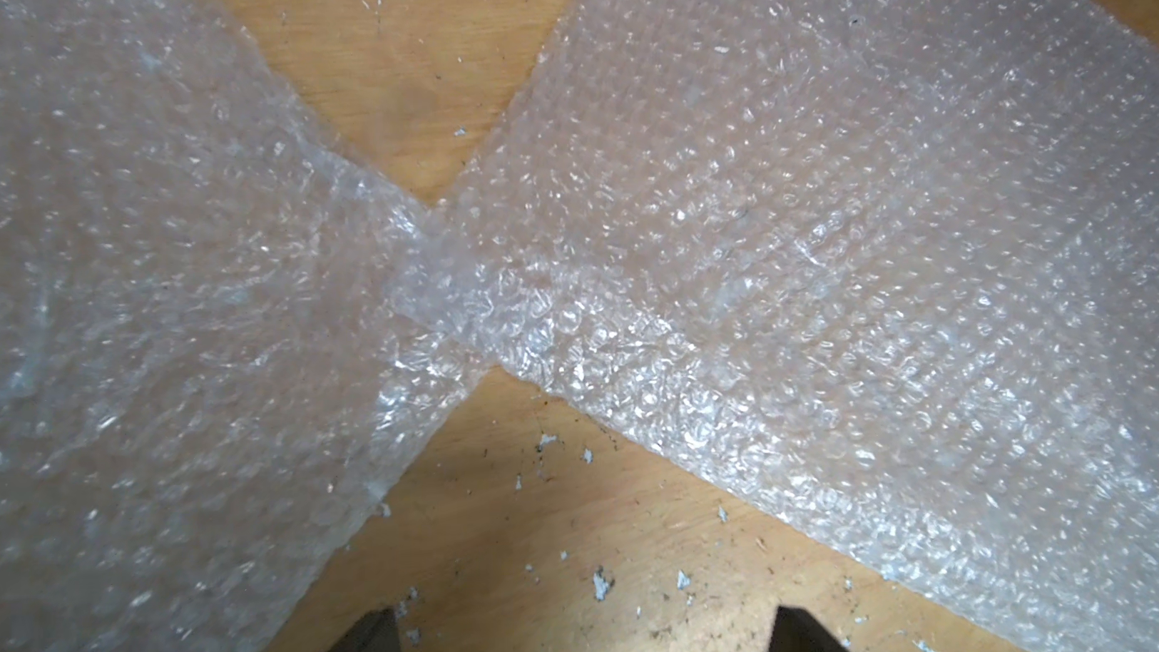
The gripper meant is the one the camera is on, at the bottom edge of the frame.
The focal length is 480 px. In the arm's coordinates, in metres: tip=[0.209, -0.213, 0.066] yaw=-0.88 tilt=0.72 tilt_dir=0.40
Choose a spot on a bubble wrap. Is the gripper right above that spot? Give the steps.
Bubble wrap: pixel (841, 217)
Going straight down, the gripper lands at: (522, 572)
Offset right in the image ~ 0.125 m
Offset up in the image ~ 0.121 m
Image right, in the arm's axes = (cos(yaw), sin(yaw)) = (cos(-0.88), sin(-0.88)) = (0.637, -0.771)
Image up, in the arm's axes = (-sin(yaw), cos(yaw)) = (0.771, 0.637)
Move = offset right * image right + offset up * image up = 0.125 * (0.637, -0.771) + 0.121 * (0.771, 0.637) = (0.173, -0.019) m
New position = tip + move = (0.209, -0.213) + (0.173, -0.019) = (0.382, -0.232) m
Distance to move = sqrt(0.173**2 + (-0.019)**2) = 0.174 m
Lined up (within 0.02 m)? 0.174 >= 0.02, so no
